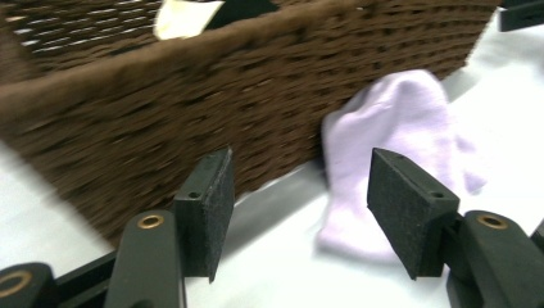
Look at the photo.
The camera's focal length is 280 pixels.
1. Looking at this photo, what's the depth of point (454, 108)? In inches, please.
10.5 inches
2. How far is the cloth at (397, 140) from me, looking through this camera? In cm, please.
18.8 centimeters
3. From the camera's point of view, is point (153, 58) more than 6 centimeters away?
yep
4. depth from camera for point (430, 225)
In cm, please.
7.0 centimeters
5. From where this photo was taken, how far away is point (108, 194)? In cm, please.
11.3 centimeters
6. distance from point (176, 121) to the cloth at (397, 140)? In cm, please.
14.6 centimeters
